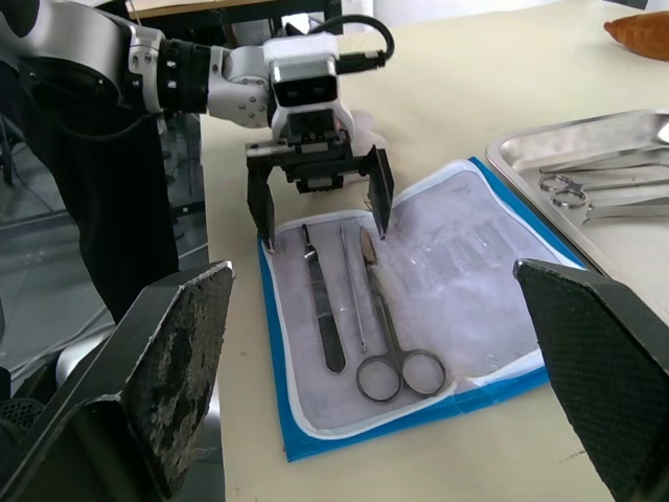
In this photo, of the spot at x=243, y=372 and the spot at x=72, y=357, the more distant one is the spot at x=72, y=357.
Measured from the camera, the spot at x=295, y=165 is 12 inches away.
The spot at x=509, y=221 is at a depth of 11 inches.
In this image, the depth of the spot at x=249, y=122 is roughly 14 inches.
The range from the camera to the spot at x=481, y=433 is 7 inches.
